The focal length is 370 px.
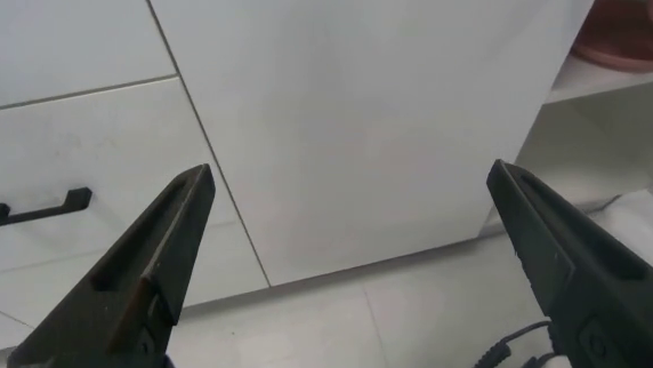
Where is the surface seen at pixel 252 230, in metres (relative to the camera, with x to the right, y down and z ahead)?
(-0.098, 0.061, 0.493)

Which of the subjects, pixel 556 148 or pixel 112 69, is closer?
pixel 112 69

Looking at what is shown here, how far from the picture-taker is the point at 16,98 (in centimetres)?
28.8

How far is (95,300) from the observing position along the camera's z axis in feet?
0.24

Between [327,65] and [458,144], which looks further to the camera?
[458,144]

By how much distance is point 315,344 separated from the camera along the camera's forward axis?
676 millimetres

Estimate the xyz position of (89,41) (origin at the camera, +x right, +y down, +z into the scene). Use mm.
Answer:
(-170, -102, 267)

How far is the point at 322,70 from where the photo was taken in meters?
0.33

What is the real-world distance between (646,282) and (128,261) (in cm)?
11.3

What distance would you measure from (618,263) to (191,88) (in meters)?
0.31

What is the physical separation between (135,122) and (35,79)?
0.07 m

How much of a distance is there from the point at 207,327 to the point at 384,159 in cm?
48.8

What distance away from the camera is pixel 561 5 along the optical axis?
34.5 centimetres

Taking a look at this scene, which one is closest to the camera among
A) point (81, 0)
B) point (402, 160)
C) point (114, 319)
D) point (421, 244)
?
point (114, 319)

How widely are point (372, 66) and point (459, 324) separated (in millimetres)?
546

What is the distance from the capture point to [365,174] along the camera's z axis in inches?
18.18

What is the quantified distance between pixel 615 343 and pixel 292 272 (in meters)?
0.57

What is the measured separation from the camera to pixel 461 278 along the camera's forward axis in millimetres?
745

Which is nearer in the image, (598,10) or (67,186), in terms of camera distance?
(67,186)

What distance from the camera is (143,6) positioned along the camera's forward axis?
25.7 centimetres

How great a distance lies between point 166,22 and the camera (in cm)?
26.9

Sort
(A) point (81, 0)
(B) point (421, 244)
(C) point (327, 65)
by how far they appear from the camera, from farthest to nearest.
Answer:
(B) point (421, 244)
(C) point (327, 65)
(A) point (81, 0)

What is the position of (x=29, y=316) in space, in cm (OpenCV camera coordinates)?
(-43.7, 19.4, 53.6)
